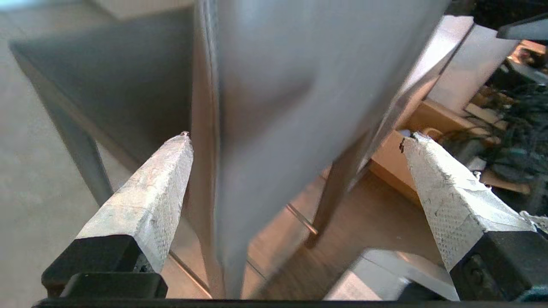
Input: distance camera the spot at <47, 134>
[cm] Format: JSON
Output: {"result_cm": 100.9}
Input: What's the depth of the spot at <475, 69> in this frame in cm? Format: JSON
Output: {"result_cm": 95.6}
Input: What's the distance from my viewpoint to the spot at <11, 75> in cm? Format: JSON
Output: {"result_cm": 116.7}
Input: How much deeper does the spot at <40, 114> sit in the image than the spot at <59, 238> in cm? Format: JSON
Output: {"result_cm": 27.6}
